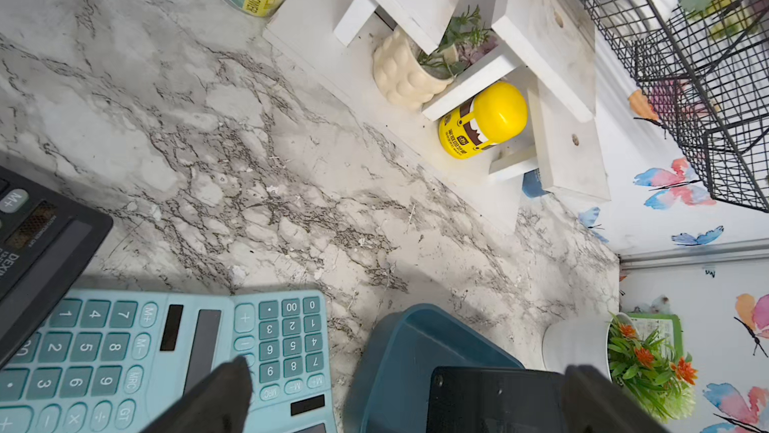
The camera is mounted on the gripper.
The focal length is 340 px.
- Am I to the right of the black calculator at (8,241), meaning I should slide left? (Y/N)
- Y
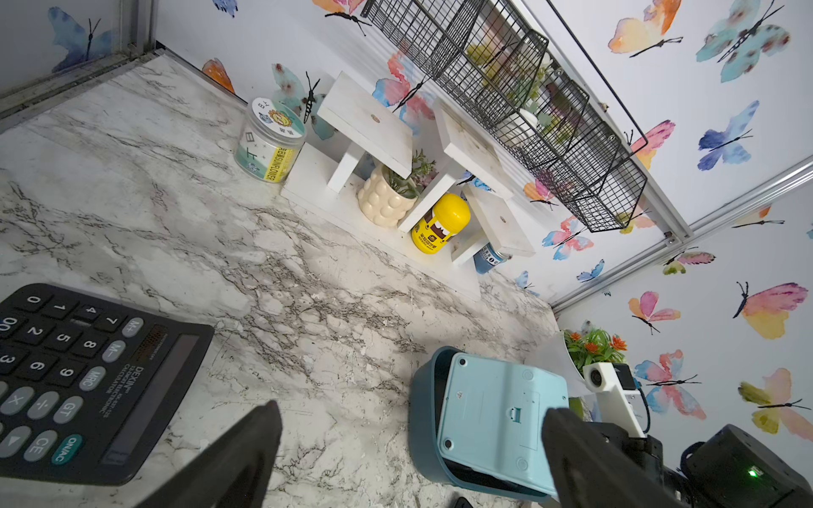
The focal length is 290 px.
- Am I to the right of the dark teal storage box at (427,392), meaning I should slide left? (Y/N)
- N
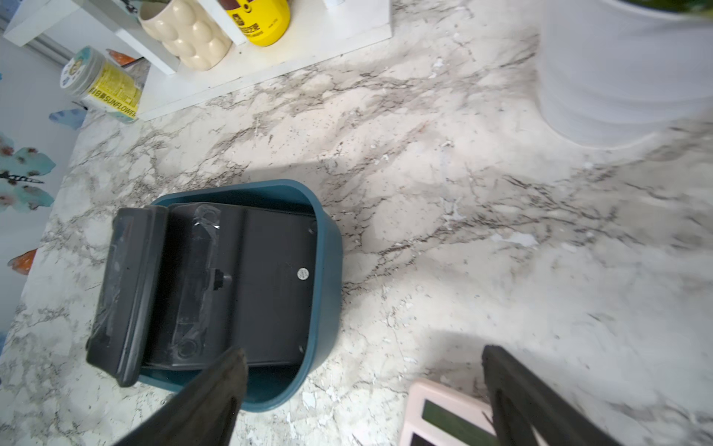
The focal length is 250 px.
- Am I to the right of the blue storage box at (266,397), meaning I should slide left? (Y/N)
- Y
